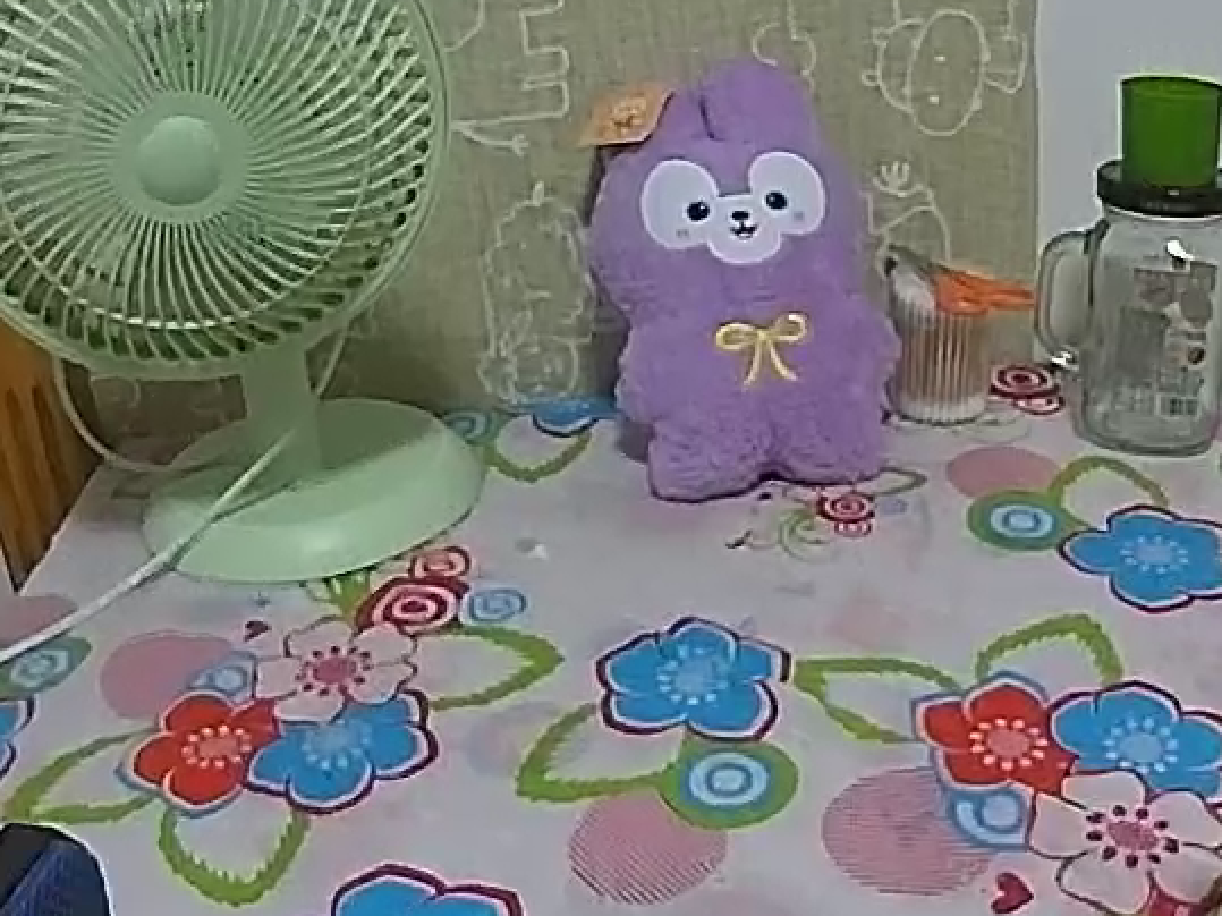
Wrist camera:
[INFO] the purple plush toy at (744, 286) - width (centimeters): 13.3
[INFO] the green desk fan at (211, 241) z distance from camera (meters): 0.524
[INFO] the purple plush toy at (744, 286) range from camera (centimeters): 66.6
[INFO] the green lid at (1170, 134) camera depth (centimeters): 63.6
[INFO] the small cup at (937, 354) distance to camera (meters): 0.728
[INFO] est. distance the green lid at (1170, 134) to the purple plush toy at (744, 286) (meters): 0.222
